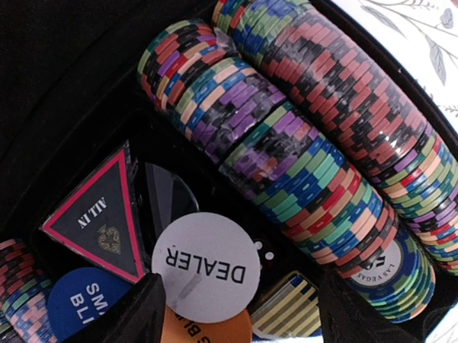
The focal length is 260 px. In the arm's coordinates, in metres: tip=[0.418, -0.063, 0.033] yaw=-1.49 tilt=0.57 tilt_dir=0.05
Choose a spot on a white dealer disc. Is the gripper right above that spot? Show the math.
White dealer disc: pixel (206, 257)
Spot straight below the gripper: (242, 287)
Gap right in the picture ≈ -0.015 m
Gap up in the picture ≈ 0.011 m
Picture right, in the arm's axes = (cos(yaw), sin(yaw)) = (cos(-1.49), sin(-1.49)) = (0.081, -0.997)
Picture up, in the arm's axes = (-sin(yaw), cos(yaw)) = (0.997, 0.081)
Move = gap right × picture right + gap up × picture up = -0.015 × (0.081, -0.997) + 0.011 × (0.997, 0.081) = (0.010, 0.016) m
New position = tip + move = (0.418, -0.063) + (0.010, 0.016) = (0.428, -0.047) m
Distance to move = √(0.010² + 0.016²) = 0.019 m
Lined up (within 0.02 m)? 0.019 < 0.02, so yes
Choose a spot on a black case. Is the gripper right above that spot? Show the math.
Black case: pixel (95, 107)
Spot straight below the gripper: (242, 287)
Gap right in the picture ≈ -0.058 m
Gap up in the picture ≈ 0.071 m
Picture right, in the arm's axes = (cos(yaw), sin(yaw)) = (cos(-1.49), sin(-1.49)) = (0.081, -0.997)
Picture up, in the arm's axes = (-sin(yaw), cos(yaw)) = (0.997, 0.081)
Move = gap right × picture right + gap up × picture up = -0.058 × (0.081, -0.997) + 0.071 × (0.997, 0.081) = (0.066, 0.064) m
New position = tip + move = (0.418, -0.063) + (0.066, 0.064) = (0.484, 0.001) m
Distance to move = √(0.066² + 0.064²) = 0.092 m
Lined up (within 0.02 m)? 0.092 ≥ 0.02, so no
